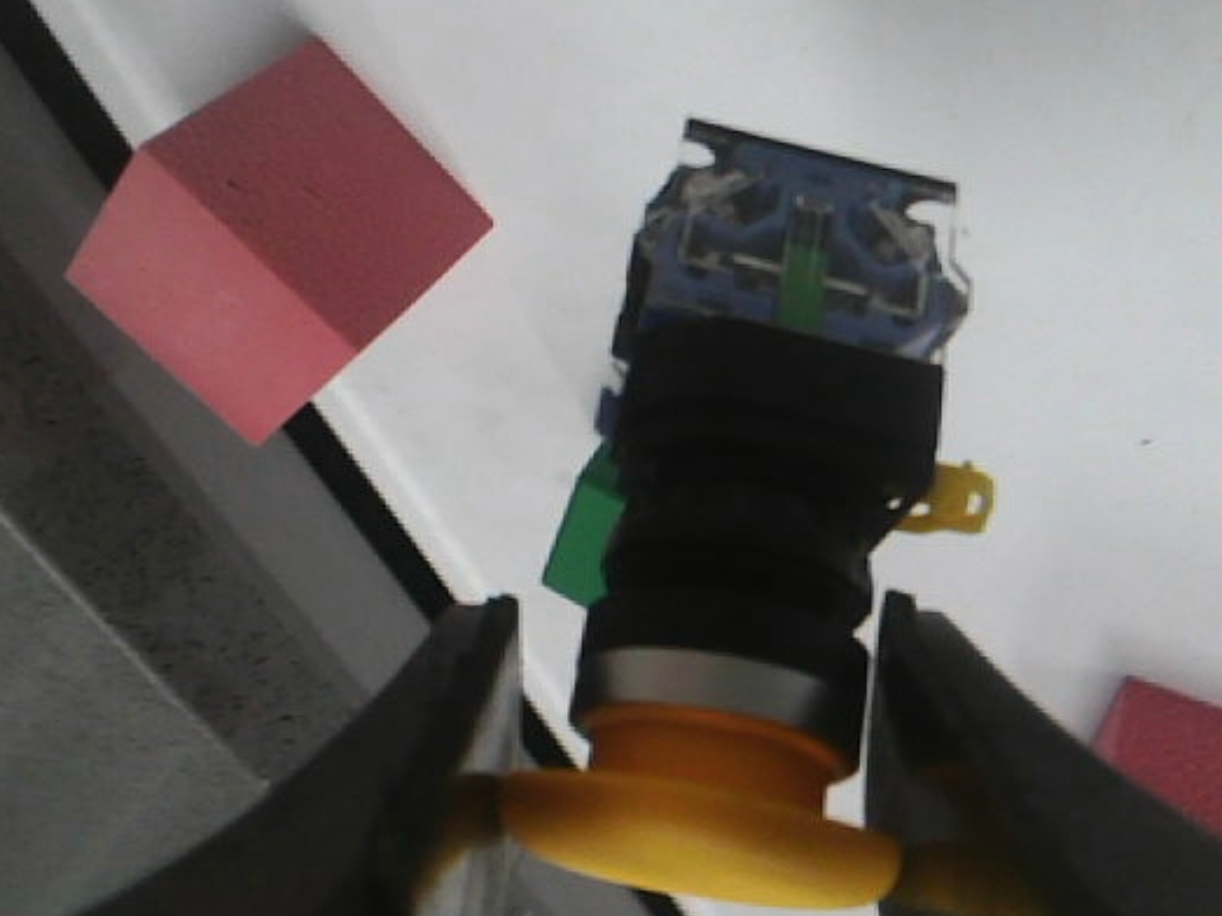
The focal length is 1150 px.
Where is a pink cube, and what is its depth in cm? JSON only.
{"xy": [272, 230], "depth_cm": 24.6}
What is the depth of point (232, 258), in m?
0.243
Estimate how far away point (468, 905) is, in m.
0.065
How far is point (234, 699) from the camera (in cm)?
33.6
